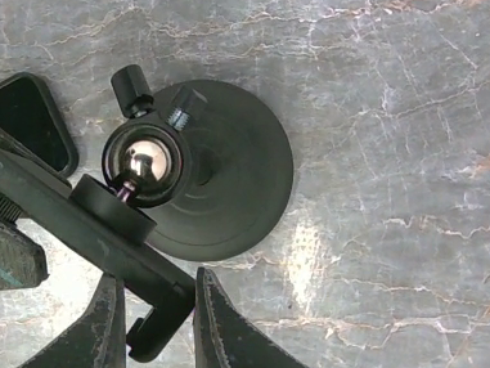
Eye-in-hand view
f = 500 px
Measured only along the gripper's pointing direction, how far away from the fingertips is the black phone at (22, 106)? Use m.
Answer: That'd be 0.19 metres.
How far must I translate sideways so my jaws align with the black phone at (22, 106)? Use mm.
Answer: 95 millimetres left to line up with the black phone at (22, 106).
